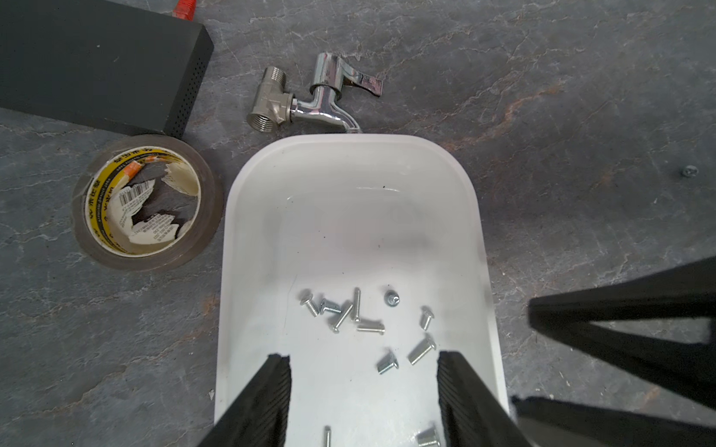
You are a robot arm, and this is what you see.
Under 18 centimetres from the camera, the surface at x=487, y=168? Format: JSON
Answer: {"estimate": false}
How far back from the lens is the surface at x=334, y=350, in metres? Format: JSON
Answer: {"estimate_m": 0.226}
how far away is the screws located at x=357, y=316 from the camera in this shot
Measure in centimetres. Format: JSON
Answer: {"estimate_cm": 23.1}
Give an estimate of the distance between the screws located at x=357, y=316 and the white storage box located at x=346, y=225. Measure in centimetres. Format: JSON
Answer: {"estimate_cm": 6.9}
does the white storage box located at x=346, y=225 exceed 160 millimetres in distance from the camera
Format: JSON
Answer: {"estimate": true}
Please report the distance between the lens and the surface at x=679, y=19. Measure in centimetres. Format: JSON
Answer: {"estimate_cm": 34.2}
